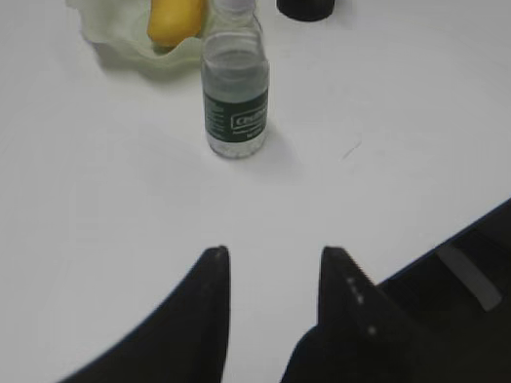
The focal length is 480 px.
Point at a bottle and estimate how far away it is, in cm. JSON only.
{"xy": [236, 67], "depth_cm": 38.4}
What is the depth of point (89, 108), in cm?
50.1
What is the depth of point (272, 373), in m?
0.34
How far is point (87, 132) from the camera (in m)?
0.48
